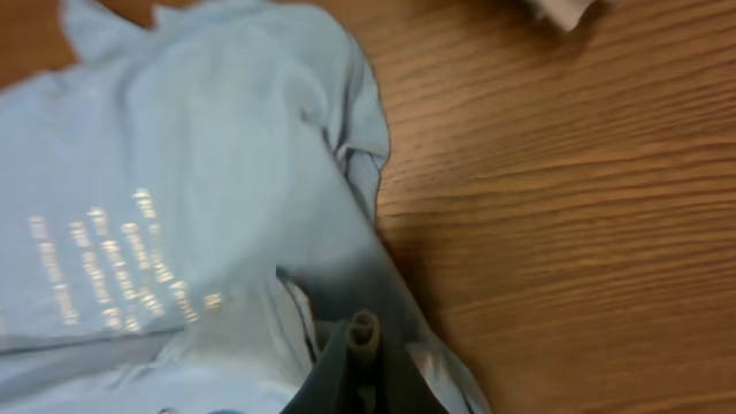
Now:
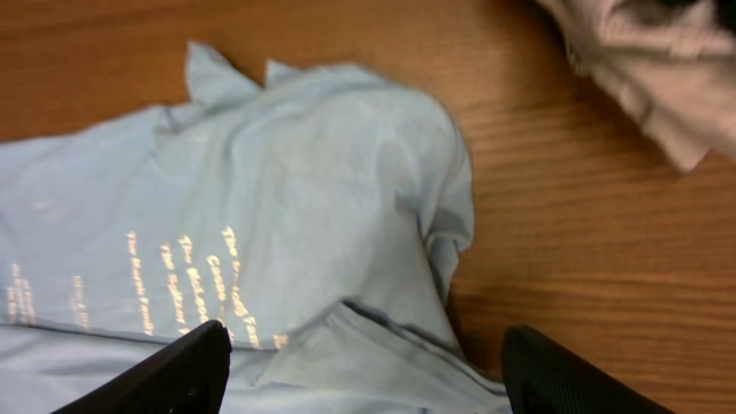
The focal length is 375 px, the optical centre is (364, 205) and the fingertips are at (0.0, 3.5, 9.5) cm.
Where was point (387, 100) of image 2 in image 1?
[276, 17]
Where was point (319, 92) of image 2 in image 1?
[207, 23]
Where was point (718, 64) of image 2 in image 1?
out of view
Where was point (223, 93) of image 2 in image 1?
[109, 44]
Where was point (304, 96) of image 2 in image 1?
[192, 30]
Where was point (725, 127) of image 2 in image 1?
out of view
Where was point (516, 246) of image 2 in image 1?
[435, 153]
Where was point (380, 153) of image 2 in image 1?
[279, 74]
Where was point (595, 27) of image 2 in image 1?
out of view
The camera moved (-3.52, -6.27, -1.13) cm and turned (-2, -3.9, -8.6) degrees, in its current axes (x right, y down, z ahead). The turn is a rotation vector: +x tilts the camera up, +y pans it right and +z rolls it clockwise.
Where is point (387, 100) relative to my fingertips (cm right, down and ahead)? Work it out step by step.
Same point in image 1: (276, 17)
Lens distortion: small
Corrected for the turn = (276, 17) rotated by (2, 3.9, 8.6) degrees = (331, -7)
Parallax in y = -7 - 100 = -107 px
Pixels from centre = -7 - 205 = -212 px
Depth = (focal length × move down - pixels from centre × move ahead) / parallax = (375 × (-6.27) - (-212) × (-1.13)) / (-107) = (-2351.25 - 239.56) / (-107) = -2590.81 / (-107) = 24.2 cm
Right of the camera = (x - centre x) × depth / focal length = (387 - 364) × 24.2 / 375 = 1.5 cm
Down from the camera = (y - centre y) × depth / focal length = (100 - 205) × 24.2 / 375 = -6.8 cm
Offset = (right, down, depth) - fingertips = (1.5, -6.8, 24.2) - (0.0, 3.5, 9.5) = (1.5, -10.3, 14.7) cm
Would the fingertips close on that exact spot? no
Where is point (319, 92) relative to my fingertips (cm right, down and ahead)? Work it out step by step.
Same point in image 1: (207, 23)
Lens distortion: small
Corrected for the turn = (207, 23) rotated by (2, 3.9, 8.6) degrees = (263, -9)
Parallax in y = -9 - 92 = -101 px
Pixels from centre = -9 - 205 = -214 px
Depth = (focal length × move down - pixels from centre × move ahead) / parallax = (375 × (-6.27) - (-214) × (-1.13)) / (-101) = (-2351.25 - 241.82) / (-101) = -2593.07 / (-101) = 25.7 cm
Right of the camera = (x - centre x) × depth / focal length = (319 - 364) × 25.7 / 375 = -3.1 cm
Down from the camera = (y - centre y) × depth / focal length = (92 - 205) × 25.7 / 375 = -7.7 cm
Offset = (right, down, depth) - fingertips = (-3.1, -7.7, 25.7) - (0.0, 3.5, 9.5) = (-3.1, -11.2, 16.2) cm
Would the fingertips close on that exact spot? no
